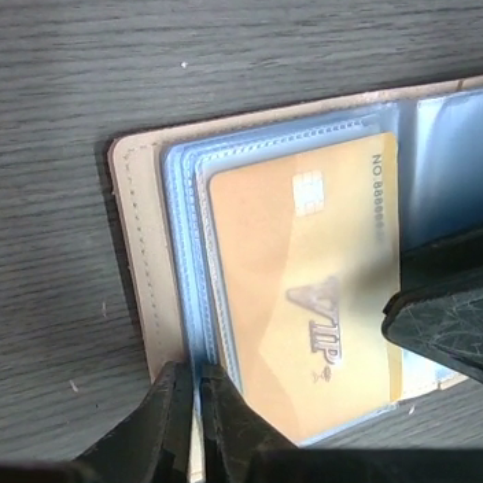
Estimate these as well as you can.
Input: The limp tan folding card holder at <131, 251> within 0.9 inches of the fingers' ends? Return a boolean.
Output: False
